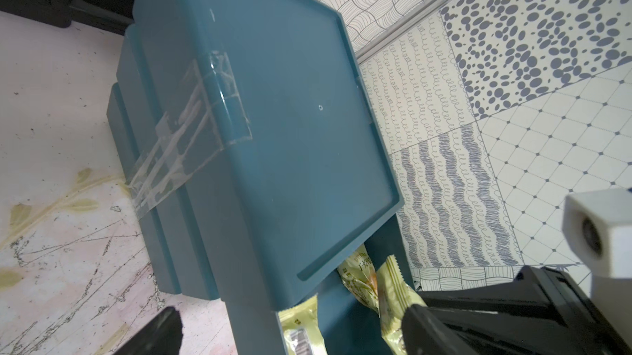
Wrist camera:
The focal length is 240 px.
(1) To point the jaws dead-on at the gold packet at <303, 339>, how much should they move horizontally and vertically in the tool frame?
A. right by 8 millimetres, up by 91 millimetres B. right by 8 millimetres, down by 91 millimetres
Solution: B
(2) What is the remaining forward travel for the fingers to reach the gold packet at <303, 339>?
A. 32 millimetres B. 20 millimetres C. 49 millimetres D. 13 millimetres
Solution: C
